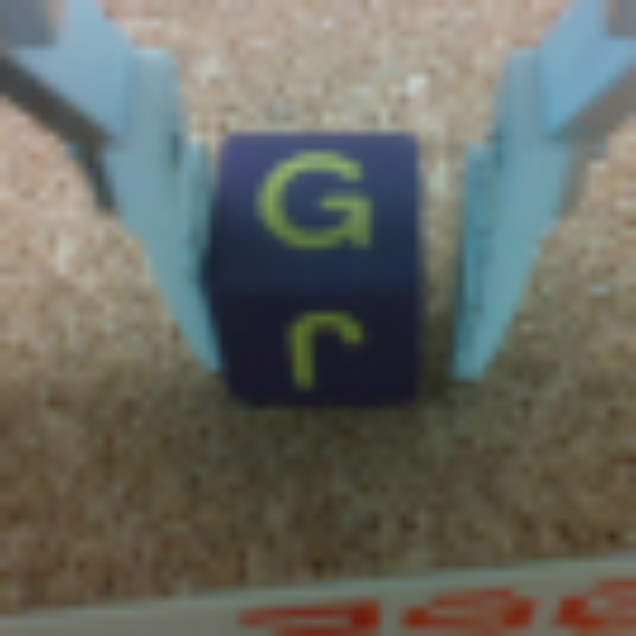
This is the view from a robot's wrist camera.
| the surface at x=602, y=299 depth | 195 millimetres |
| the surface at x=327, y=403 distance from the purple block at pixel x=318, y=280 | 25 millimetres |
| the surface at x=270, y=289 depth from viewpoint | 173 millimetres |
